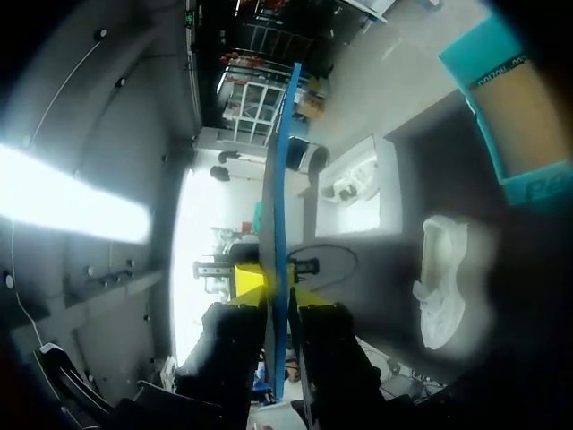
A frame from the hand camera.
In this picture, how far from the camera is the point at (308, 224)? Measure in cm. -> Approximately 111.5 centimetres
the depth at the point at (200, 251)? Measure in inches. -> Approximately 167.5 inches
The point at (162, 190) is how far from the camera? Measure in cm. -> Approximately 413.6 centimetres
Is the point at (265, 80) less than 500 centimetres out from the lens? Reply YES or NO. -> YES
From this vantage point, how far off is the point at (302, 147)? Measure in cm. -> Approximately 160.7 centimetres
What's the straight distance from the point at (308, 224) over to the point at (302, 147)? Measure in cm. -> Approximately 82.6 centimetres
